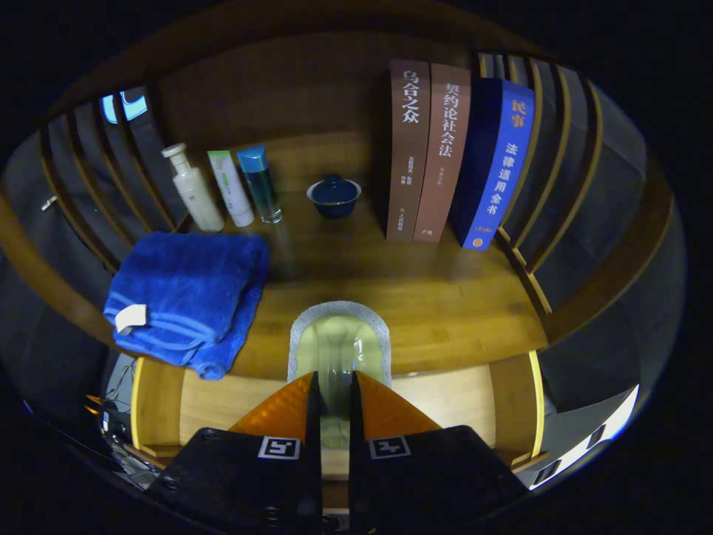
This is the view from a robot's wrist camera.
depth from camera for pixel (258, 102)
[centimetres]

26.0 centimetres

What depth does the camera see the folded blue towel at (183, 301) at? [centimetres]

19.2 centimetres

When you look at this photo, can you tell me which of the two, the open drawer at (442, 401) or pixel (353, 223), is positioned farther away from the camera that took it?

pixel (353, 223)

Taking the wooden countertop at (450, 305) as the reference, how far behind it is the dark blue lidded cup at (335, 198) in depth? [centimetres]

6.9 centimetres

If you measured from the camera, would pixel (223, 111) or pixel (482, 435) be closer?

pixel (482, 435)

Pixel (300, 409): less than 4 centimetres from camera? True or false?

false

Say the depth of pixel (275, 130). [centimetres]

31.0 centimetres

